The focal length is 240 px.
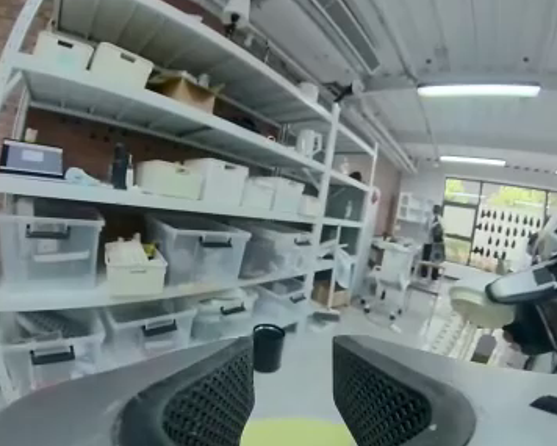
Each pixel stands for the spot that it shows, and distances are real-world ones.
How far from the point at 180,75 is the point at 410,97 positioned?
9.699 feet

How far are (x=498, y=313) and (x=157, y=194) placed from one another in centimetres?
110.6

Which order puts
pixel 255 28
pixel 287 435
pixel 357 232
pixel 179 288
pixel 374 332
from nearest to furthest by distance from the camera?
pixel 287 435 → pixel 179 288 → pixel 255 28 → pixel 374 332 → pixel 357 232

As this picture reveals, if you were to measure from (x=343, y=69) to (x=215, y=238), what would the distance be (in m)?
2.07

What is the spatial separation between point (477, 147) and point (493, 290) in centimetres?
446.9

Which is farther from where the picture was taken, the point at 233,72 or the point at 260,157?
the point at 260,157

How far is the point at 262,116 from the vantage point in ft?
6.50

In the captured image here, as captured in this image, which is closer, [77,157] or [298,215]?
[77,157]

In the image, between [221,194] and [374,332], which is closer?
[221,194]

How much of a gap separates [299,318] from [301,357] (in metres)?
0.36

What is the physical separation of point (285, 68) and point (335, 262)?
6.450 ft

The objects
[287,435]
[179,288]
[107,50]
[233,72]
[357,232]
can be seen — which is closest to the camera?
[287,435]

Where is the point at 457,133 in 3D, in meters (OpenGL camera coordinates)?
(3.011, 1.512, -3.264)

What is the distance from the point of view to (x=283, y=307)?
5.763 feet

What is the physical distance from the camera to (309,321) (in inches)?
84.25

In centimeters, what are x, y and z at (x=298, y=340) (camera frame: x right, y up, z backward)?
(15.6, -97.0, -183.6)

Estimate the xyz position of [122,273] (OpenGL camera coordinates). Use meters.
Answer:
(-0.612, -0.197, -0.835)

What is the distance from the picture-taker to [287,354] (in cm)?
161.6

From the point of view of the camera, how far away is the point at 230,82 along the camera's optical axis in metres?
1.41

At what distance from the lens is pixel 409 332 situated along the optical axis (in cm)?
219.1

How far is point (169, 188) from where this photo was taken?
3.254 ft

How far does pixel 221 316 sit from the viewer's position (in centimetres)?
131.7

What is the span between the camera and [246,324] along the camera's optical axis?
1.49m
